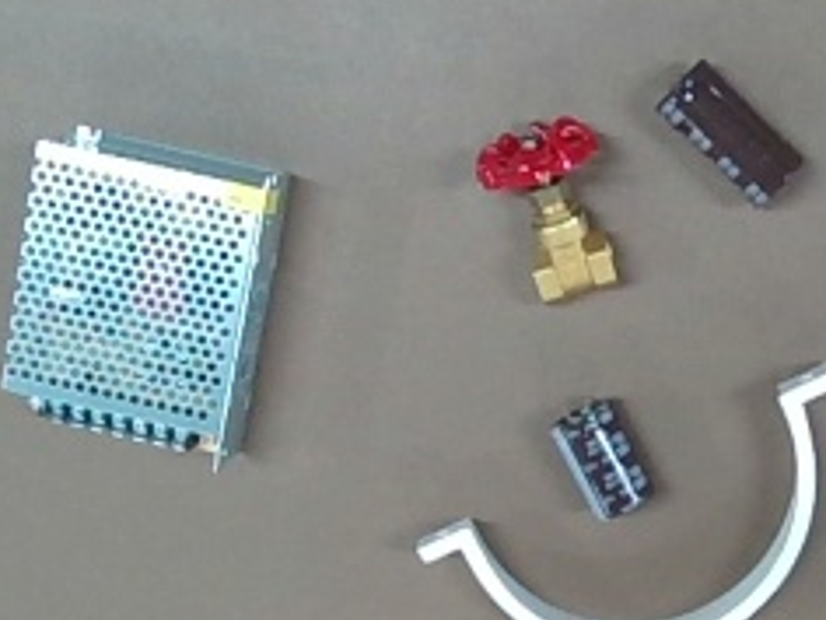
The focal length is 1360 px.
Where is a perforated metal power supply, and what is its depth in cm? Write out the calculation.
Position in the image: (152, 243)
Edge pixels: (114, 431), (166, 148)
Apparent span = sqrt((166 - 114)**2 + (431 - 148)**2) = 288 px
Real span ~ 12.4 cm
Depth = focal length * real span / apparent span = 1360 * 12.4 / 288 = 58.6 cm
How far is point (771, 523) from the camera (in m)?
0.615
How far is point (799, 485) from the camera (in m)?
0.591
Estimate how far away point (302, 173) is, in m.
0.598
